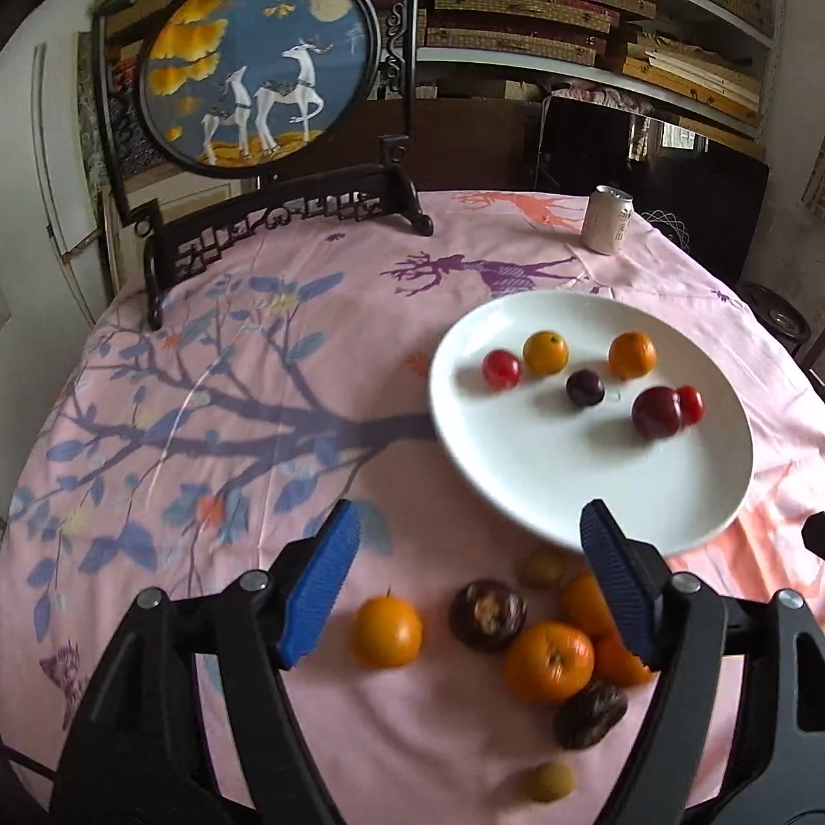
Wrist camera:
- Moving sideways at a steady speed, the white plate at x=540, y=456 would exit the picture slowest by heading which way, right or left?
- left
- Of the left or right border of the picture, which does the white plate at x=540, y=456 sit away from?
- left
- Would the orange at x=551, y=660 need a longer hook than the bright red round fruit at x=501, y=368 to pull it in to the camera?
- no
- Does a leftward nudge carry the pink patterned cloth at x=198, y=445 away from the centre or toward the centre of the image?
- away from the centre
